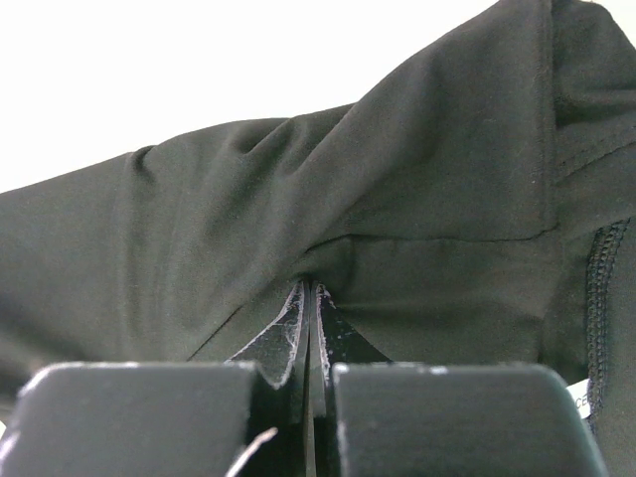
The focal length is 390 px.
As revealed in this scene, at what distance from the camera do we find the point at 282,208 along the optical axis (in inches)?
5.44

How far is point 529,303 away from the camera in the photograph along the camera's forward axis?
134mm

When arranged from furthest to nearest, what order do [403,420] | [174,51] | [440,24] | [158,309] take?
[158,309] → [174,51] → [440,24] → [403,420]

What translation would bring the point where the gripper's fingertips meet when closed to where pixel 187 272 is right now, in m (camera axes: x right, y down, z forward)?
(-0.050, -0.007, 0.006)

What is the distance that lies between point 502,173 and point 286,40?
0.277ft

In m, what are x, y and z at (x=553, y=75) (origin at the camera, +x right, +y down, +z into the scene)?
(0.072, -0.050, 0.116)

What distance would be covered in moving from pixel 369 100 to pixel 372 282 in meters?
0.064

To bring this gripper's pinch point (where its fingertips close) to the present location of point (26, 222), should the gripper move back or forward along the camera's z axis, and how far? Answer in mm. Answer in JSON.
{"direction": "forward", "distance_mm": 23}

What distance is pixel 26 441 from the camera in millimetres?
30

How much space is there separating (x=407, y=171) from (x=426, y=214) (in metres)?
0.016

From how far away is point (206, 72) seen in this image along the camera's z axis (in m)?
0.142

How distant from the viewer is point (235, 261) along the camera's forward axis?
0.150 meters

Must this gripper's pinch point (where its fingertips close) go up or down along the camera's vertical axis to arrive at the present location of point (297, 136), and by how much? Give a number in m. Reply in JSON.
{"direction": "up", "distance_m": 0.057}

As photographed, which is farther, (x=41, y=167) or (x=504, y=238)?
(x=41, y=167)

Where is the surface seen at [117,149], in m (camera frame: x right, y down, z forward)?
(-0.083, -0.038, 0.162)

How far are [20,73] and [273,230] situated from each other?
13.2 cm

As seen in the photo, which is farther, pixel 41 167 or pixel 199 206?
pixel 41 167

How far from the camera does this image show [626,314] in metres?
0.129

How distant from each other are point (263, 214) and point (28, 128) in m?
0.119

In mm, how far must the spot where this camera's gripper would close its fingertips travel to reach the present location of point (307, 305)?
29

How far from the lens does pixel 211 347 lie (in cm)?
16.5

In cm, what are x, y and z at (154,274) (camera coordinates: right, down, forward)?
(-6.8, 1.5, 16.4)

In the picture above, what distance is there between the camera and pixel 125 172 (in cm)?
15.6

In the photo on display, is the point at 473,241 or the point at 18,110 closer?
the point at 473,241

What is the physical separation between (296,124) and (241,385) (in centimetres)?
11.5

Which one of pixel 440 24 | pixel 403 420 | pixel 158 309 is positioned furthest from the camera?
pixel 158 309

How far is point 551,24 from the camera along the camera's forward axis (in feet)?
0.361
